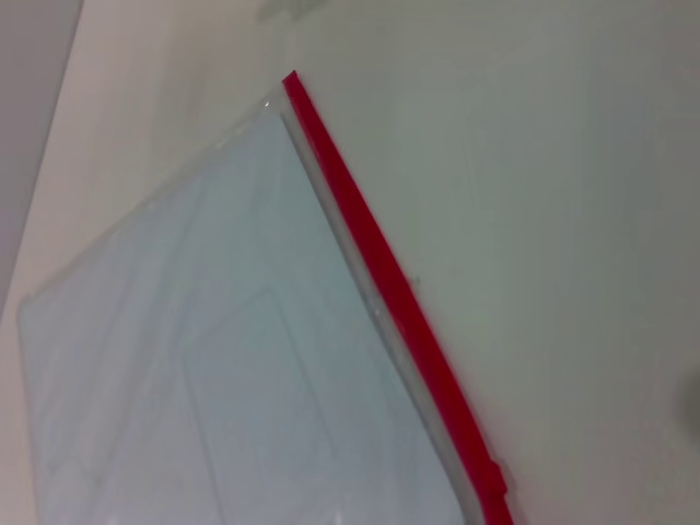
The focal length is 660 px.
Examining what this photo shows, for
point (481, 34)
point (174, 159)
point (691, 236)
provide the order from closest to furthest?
point (691, 236)
point (481, 34)
point (174, 159)

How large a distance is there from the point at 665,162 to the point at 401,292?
111 mm

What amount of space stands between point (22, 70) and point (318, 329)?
349 millimetres

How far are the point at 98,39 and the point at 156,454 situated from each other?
0.338 m

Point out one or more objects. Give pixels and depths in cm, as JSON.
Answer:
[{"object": "bag", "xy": [196, 362], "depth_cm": 33.9}, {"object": "strip", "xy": [499, 476], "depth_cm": 23.7}, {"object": "zipper", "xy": [383, 284], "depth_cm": 29.1}]

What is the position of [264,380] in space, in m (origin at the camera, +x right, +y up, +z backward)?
(-0.037, -0.054, -0.311)

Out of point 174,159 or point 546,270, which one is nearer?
point 546,270

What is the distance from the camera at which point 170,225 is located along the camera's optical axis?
392mm

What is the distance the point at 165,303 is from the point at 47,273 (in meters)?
0.123

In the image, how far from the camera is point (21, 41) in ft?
1.654

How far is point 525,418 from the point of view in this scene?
23.9cm

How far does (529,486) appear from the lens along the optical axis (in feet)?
0.758

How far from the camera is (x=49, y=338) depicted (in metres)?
0.417

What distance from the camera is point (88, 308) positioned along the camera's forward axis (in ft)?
1.331

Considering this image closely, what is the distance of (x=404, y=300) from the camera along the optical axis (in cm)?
28.2

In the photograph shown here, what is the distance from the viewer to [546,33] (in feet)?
0.954

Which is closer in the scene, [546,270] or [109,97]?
[546,270]

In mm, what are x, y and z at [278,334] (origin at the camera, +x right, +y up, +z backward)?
(-31, -33, -317)
